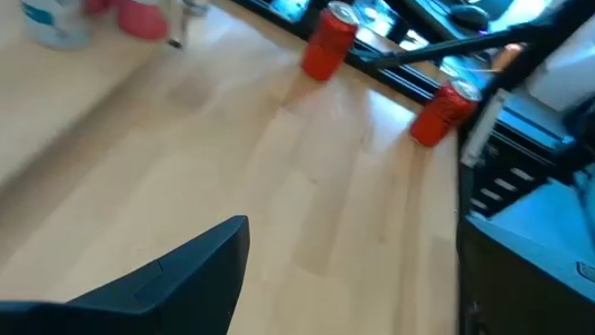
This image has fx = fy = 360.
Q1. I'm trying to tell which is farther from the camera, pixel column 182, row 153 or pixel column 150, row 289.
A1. pixel column 182, row 153

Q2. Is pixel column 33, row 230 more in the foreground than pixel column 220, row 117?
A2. Yes

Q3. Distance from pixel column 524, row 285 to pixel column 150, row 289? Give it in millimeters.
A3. 74

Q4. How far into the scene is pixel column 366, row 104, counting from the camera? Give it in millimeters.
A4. 645

